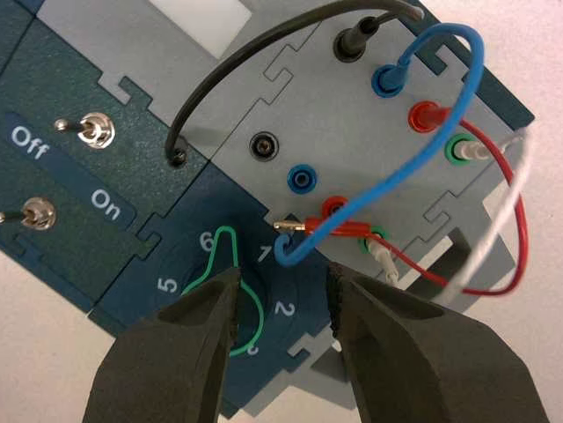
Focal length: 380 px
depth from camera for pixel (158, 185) Its depth is about 17.6 cm.
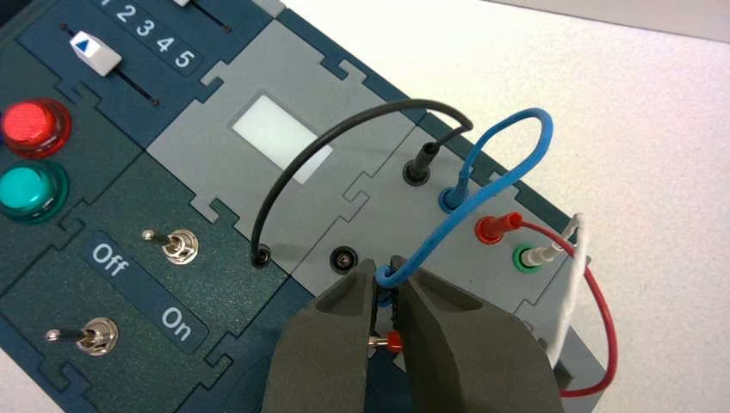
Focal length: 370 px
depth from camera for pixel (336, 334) Its depth is about 7.8 cm.
